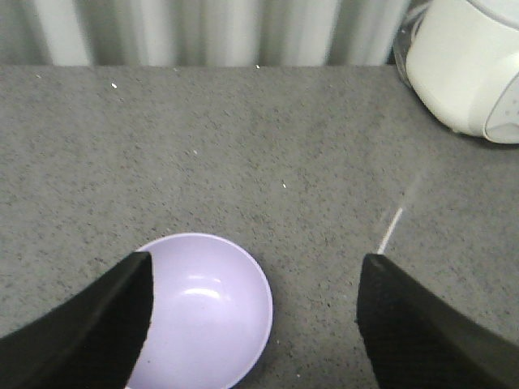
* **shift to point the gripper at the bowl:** Left by 3.8 cm, then down by 16.5 cm.
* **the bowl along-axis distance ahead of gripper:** 18.7 cm.
